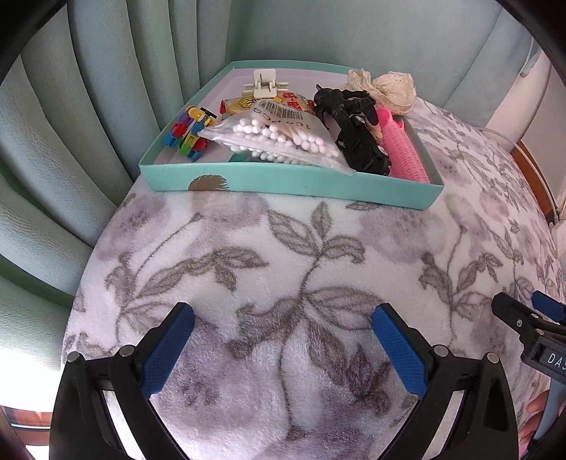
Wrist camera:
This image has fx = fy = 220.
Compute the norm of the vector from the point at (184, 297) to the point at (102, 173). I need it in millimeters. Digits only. 167
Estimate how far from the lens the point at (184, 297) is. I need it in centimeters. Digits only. 11.5
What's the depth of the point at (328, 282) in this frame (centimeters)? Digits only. 12.3
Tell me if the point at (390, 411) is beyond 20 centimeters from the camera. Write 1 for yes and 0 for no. 0
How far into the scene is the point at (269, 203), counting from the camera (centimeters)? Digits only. 14.8
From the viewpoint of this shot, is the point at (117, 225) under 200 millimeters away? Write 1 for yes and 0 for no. 1
